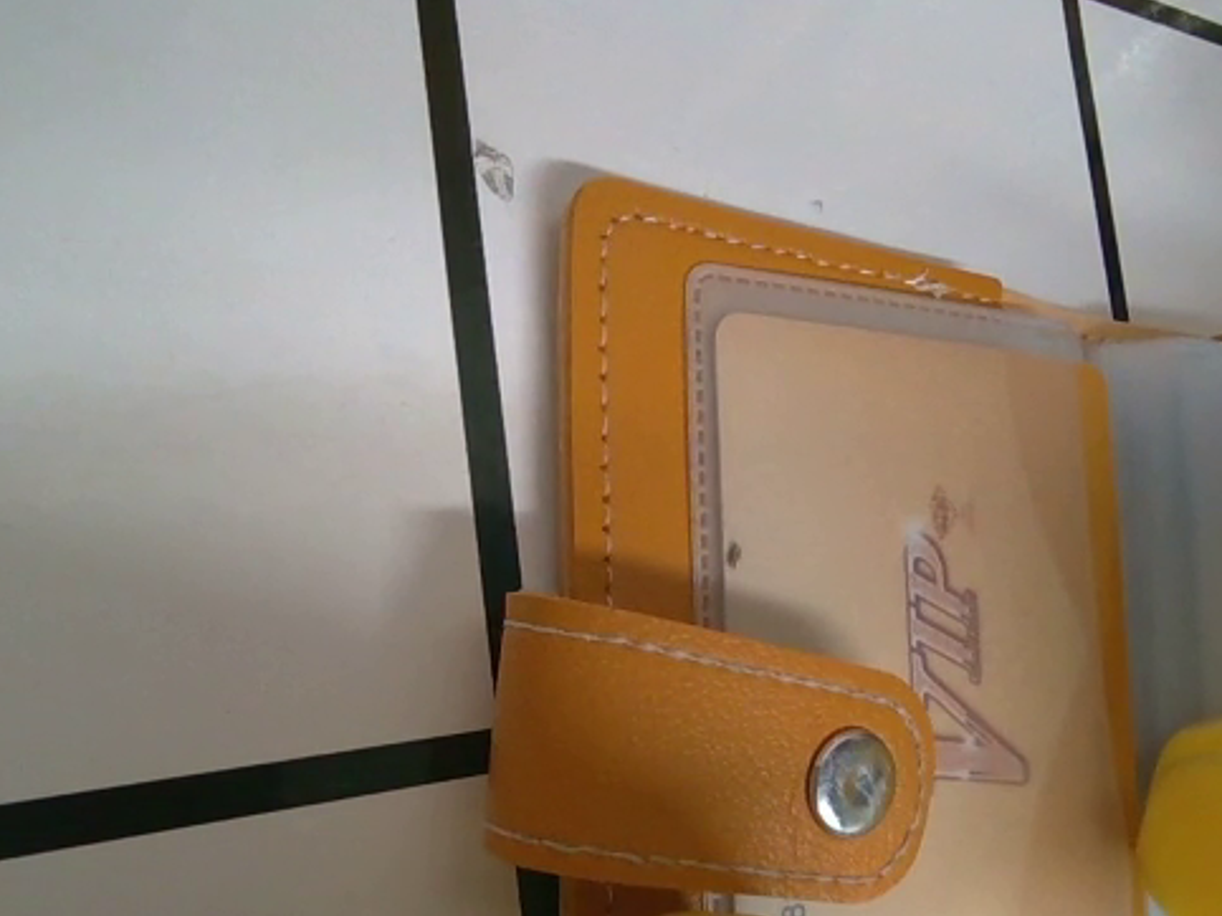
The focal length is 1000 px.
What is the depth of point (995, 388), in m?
0.117
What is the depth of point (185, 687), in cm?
7.9
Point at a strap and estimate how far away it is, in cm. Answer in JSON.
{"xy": [661, 742], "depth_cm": 8.0}
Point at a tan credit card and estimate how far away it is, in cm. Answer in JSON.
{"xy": [909, 489], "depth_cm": 10.9}
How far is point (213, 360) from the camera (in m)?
0.083
